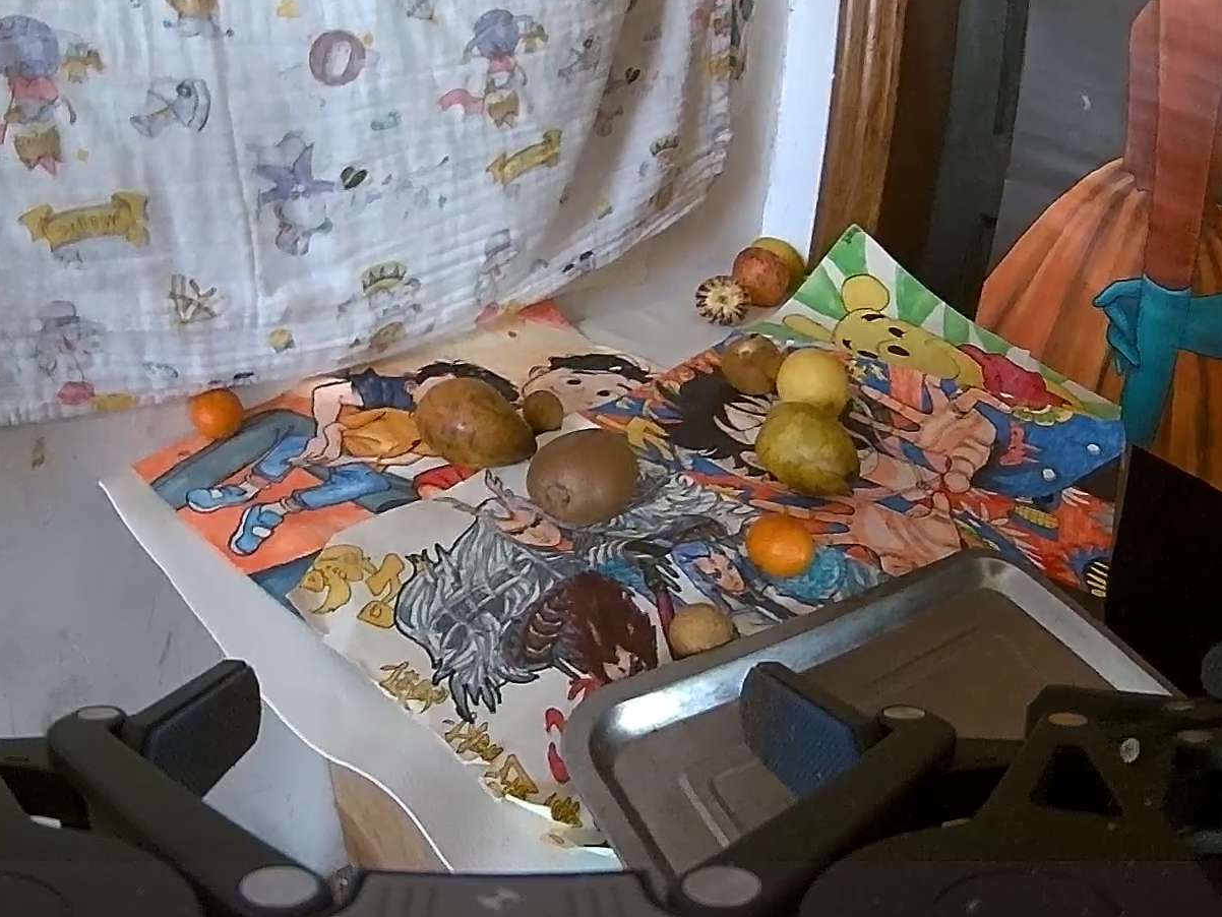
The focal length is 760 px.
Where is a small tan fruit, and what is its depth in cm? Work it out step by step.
Pixel: (700, 629)
Edge pixels: (668, 637), (729, 617)
Span in the image = √((729 − 668)² + (637 − 617)²) = 64 px
Real span ≈ 2.9 cm
Distance from the camera = focal length × real span ÷ span in the image = 760 × 2.9 ÷ 64 = 34.4 cm
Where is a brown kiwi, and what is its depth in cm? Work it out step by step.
Pixel: (582, 477)
Edge pixels: (528, 493), (639, 464)
Span in the image = √((639 − 528)² + (493 − 464)²) = 115 px
Real span ≈ 6.3 cm
Distance from the camera = focal length × real span ÷ span in the image = 760 × 6.3 ÷ 115 = 41.6 cm
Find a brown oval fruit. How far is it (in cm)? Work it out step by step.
Pixel: (472, 423)
Edge pixels: (452, 464), (494, 386)
Span in the image = √((494 − 452)² + (464 − 386)²) = 89 px
Real span ≈ 5.2 cm
Distance from the camera = focal length × real span ÷ span in the image = 760 × 5.2 ÷ 89 = 44.4 cm
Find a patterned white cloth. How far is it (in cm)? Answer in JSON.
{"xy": [190, 85], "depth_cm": 33.8}
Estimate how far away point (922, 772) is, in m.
0.075
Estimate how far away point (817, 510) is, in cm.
43.6
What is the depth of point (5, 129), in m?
0.287
